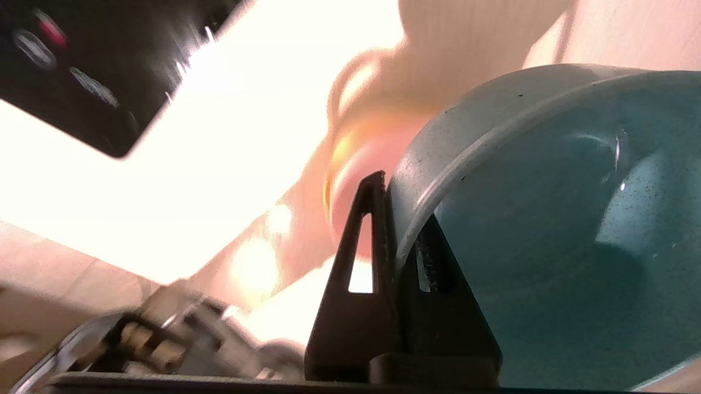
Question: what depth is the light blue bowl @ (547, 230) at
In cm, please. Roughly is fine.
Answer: 15 cm.

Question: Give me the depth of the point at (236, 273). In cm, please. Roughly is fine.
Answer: 34 cm.

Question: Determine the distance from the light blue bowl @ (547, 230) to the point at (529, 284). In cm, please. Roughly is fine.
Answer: 3 cm.

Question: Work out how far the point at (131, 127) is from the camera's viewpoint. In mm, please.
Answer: 240 mm.

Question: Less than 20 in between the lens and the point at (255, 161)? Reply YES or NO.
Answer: YES.

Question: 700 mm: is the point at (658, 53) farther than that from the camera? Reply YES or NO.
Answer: NO.

